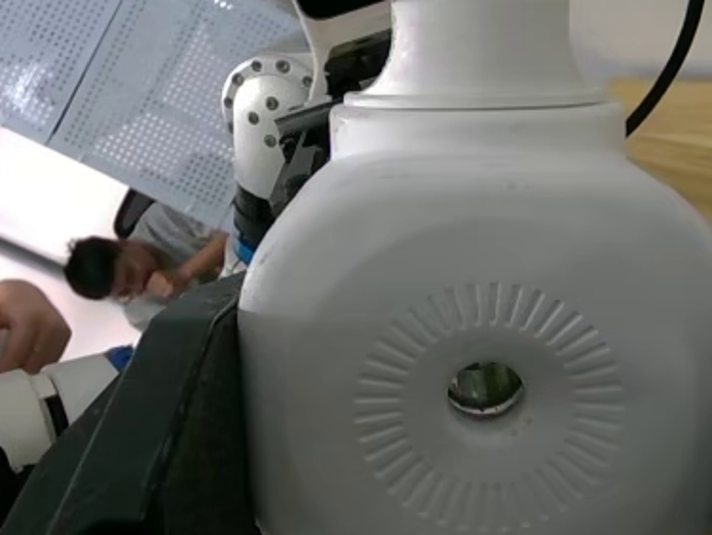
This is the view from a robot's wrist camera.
- Is the spot at (x=101, y=441) nearer the camera than the spot at (x=71, y=78), or is it the reverse?
(1) the spot at (x=71, y=78)
(2) the spot at (x=101, y=441)
- 2
- What's the depth to the spot at (x=534, y=376)?
(1) 0.082m
(2) 0.047m
- 1
- Camera distance of the spot at (x=392, y=298)?
(1) 0.145m
(2) 0.080m
- 2
- Tell me if the spot at (x=460, y=291) is beyond 0.2m from the camera.
(1) Yes
(2) No
- 2
- How distant is the spot at (x=534, y=376) from the spot at (x=71, y=78)?
(1) 3.286m
(2) 1.498m
- 2
- depth from camera for the spot at (x=473, y=416)
(1) 0.712m
(2) 0.353m
(3) 0.175m
(4) 0.087m
- 4
- I'd like the distance from the camera to the spot at (x=553, y=406).
(1) 0.083m
(2) 0.049m
- 1
